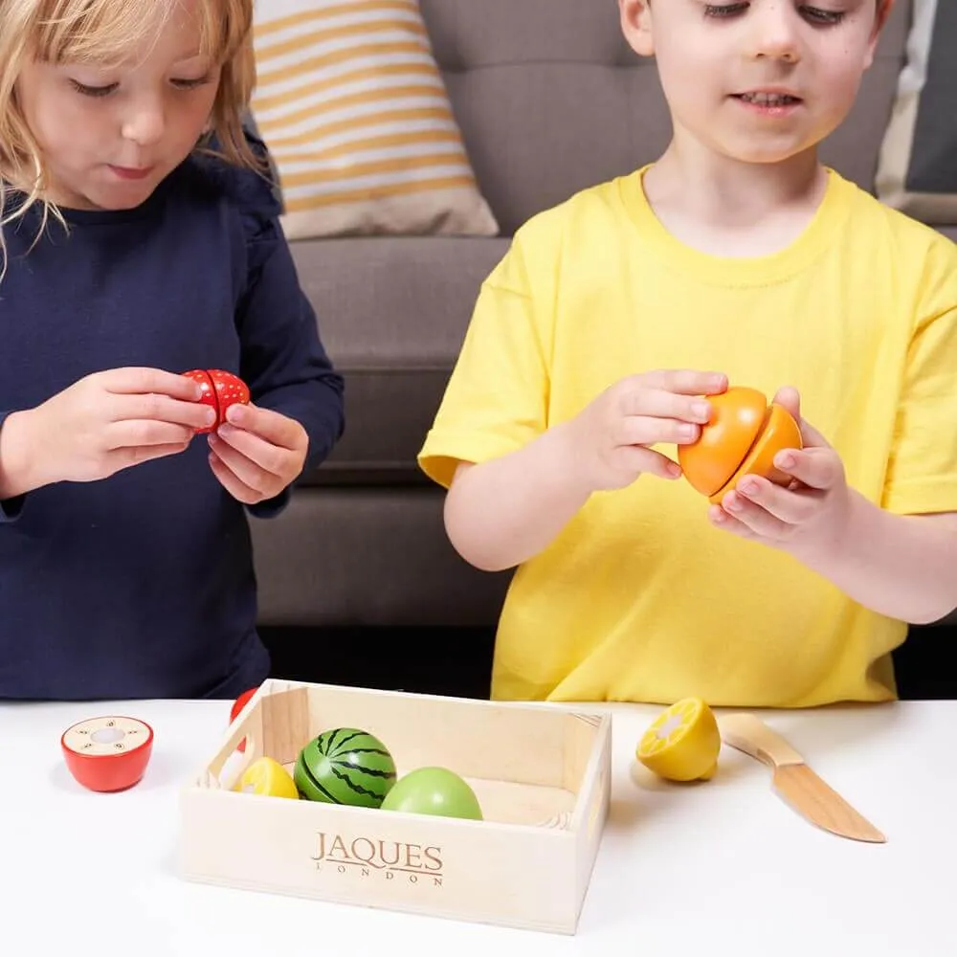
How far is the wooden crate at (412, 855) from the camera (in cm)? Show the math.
Opposite edges: (187, 787), (600, 845)
True size across the view ≈ 21.5 cm
Apparent size = √((600 − 187)² + (845 − 787)²) = 417 px
Focal length ≈ 1330 px
Distance from the camera = focal length × true size / apparent size = 1330 × 21.5 / 417 = 68.6 cm
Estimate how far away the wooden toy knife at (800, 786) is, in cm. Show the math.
Opposite edges: (727, 714), (860, 841)
True size across the view ≈ 11.3 cm
Apparent size = √((860 − 727)² + (841 − 714)²) = 184 px
Distance from the camera = focal length × true size / apparent size = 1330 × 11.3 / 184 = 81.7 cm
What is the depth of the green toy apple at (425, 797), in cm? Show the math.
Opposite edges: (381, 805), (482, 816)
True size across the view ≈ 5.5 cm
Apparent size = √((482 − 381)² + (816 − 805)²) = 102 px
Distance from the camera = focal length × true size / apparent size = 1330 × 5.5 / 102 = 71.7 cm
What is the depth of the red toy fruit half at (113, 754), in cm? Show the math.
Opposite edges: (60, 745), (153, 745)
True size across the view ≈ 5.5 cm
Apparent size = 153 − 60 = 93 px
Distance from the camera = focal length × true size / apparent size = 1330 × 5.5 / 93 = 78.7 cm
